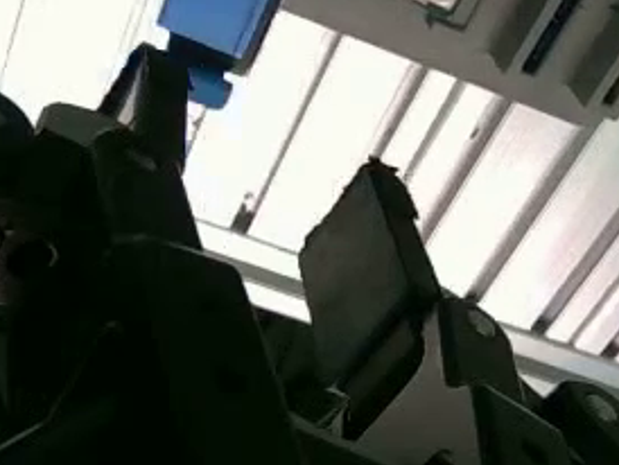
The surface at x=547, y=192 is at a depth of 421 mm.
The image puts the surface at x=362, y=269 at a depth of 139 mm.
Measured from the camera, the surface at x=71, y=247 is 104 mm away.
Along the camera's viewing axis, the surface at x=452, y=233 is 430 mm out.
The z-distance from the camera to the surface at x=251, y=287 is 439 mm.
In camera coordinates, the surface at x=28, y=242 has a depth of 103 mm.
